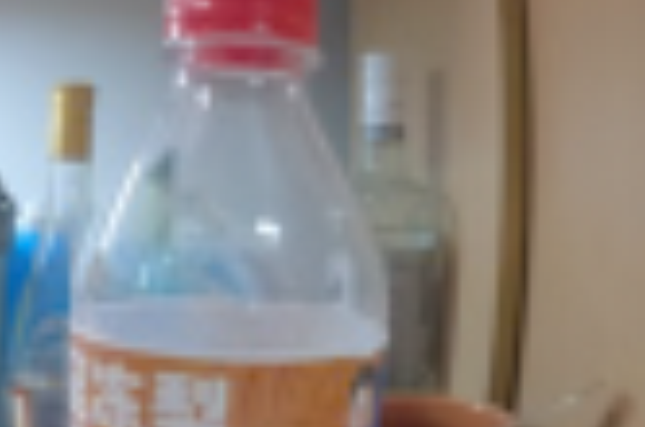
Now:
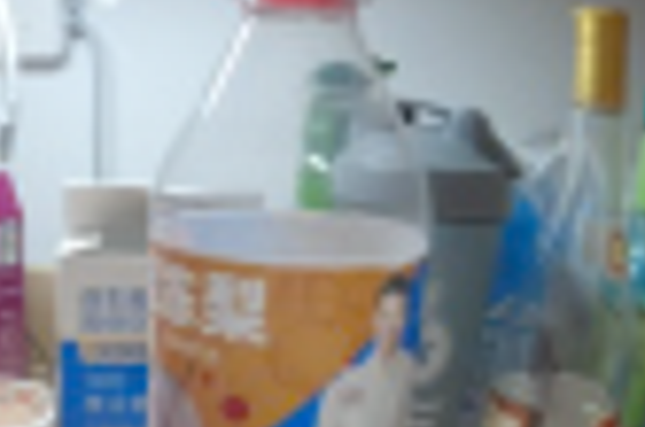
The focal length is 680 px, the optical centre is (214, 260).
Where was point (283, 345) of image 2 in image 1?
moved
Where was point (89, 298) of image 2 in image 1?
out of view
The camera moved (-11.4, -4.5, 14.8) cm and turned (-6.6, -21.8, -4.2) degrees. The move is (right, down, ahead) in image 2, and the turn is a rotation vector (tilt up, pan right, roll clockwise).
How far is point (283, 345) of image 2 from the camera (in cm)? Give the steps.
Match in image 1: it moved, so can't triangulate
Depth ≈ 11.7 cm
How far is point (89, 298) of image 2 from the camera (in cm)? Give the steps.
Match in image 1: out of view, so can't triangulate
Depth ≈ 39.9 cm
